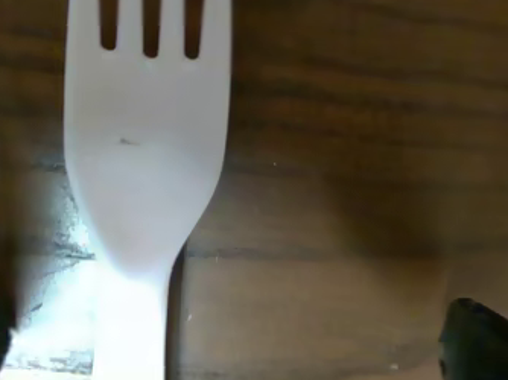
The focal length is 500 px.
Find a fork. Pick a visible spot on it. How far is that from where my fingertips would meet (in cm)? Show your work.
Where the fingertips would meet: at (219, 332), depth ≈ 9.5 cm
Fork: at (145, 105), depth ≈ 8.0 cm
Ahead = object depth − fingertip depth = 8.0 − 9.5 = -1.5 cm
Right of the fingertips ≈ -1.2 cm
Down from the fingertips ≈ -4.2 cm
Total distance = √(ahead² + right² + down²) = √((-1.5)² + (-1.2)² + (-4.2)²) = 4.6 cm
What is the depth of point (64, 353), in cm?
10.4
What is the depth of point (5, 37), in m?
0.077
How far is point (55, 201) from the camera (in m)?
0.089
